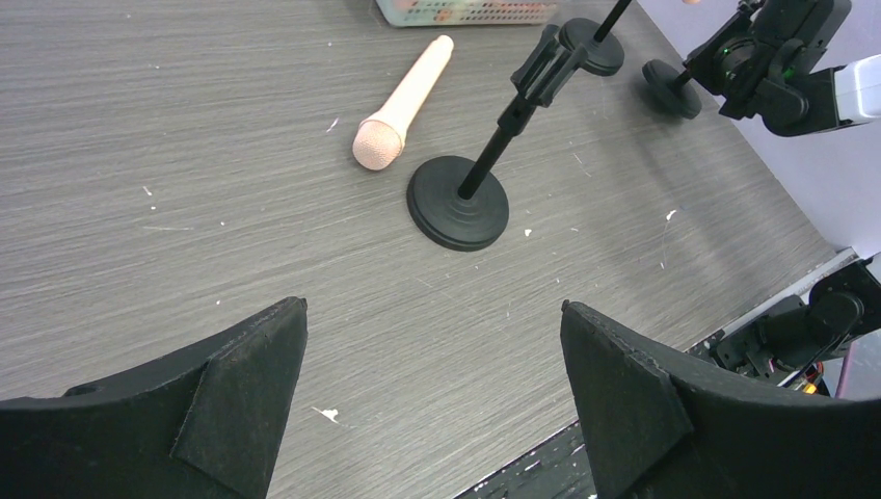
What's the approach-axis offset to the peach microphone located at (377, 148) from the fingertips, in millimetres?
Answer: 277 millimetres.
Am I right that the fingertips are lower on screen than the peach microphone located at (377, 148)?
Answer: Yes.
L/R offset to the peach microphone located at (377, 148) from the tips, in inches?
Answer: Left 2.3 inches.
